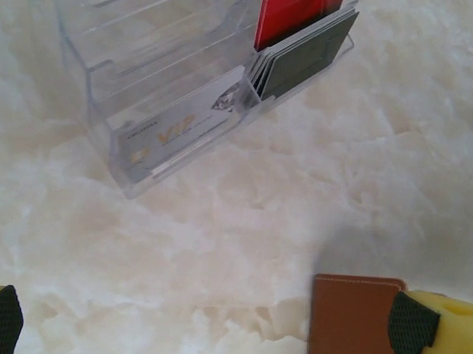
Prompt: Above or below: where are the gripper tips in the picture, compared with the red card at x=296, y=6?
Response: Below.

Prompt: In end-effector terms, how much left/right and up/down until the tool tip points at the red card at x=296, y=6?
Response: 5.6 centimeters to the right / 6.1 centimeters up.

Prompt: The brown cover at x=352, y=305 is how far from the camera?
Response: ~22.2 centimeters.

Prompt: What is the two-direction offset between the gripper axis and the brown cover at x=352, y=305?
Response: 8.8 centimeters to the right / 9.8 centimeters down.

